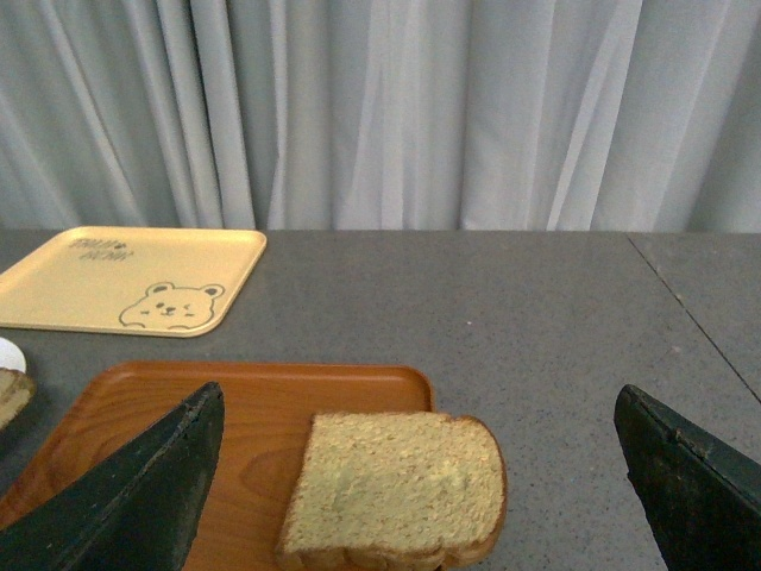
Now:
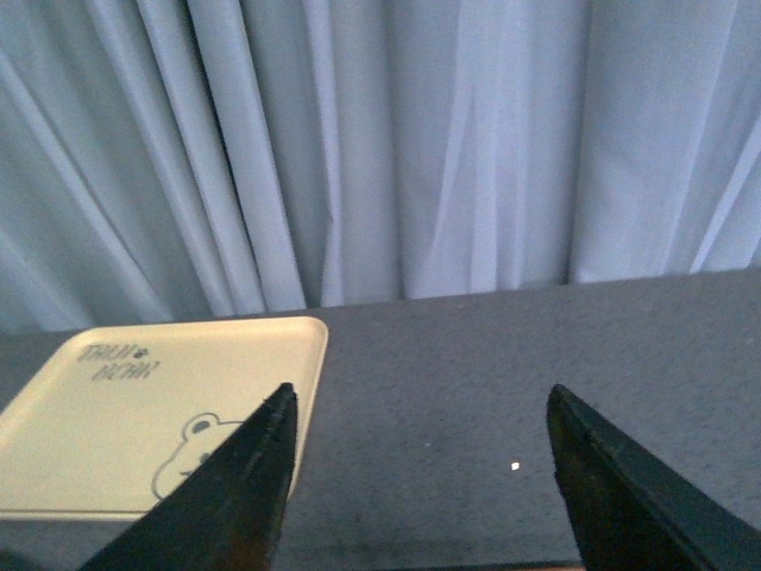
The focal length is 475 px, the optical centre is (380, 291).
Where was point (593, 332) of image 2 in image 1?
[462, 259]
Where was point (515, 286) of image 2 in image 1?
[417, 228]
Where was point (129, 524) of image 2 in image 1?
[100, 335]
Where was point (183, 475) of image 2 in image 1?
[143, 313]
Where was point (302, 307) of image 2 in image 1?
[252, 228]
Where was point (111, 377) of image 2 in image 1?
[94, 258]
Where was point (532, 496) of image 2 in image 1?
[382, 338]
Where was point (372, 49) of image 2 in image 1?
[316, 30]
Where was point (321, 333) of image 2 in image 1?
[260, 241]
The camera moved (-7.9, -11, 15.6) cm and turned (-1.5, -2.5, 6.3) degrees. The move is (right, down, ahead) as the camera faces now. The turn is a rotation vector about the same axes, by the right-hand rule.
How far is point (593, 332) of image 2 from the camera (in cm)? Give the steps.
Match in image 1: (462, 259)
Lens distortion: small
With the camera's turn undone = (462, 259) rotated by (1.5, 2.5, -6.3) degrees = (479, 236)
Disparity in x = 479 - 593 = -114 px
Pixels from centre = 479 - 380 = 99 px
Depth = (focal length * move right - pixels from centre * move ahead) / disparity = (475 * (-7.9) - 99 * 15.6) / (-114) = (-3752.5 - 1544.4) / (-114) = -5296.9 / (-114) = 46.5 cm
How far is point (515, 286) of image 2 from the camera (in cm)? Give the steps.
Match in image 1: (417, 228)
Lens distortion: small
With the camera's turn undone = (417, 228) rotated by (1.5, 2.5, -6.3) degrees = (430, 210)
Disparity in x = 430 - 515 = -85 px
Pixels from centre = 430 - 380 = 50 px
Depth = (focal length * move right - pixels from centre * move ahead) / disparity = (475 * (-7.9) - 50 * 15.6) / (-85) = (-3752.5 - 780) / (-85) = -4532.5 / (-85) = 53.3 cm
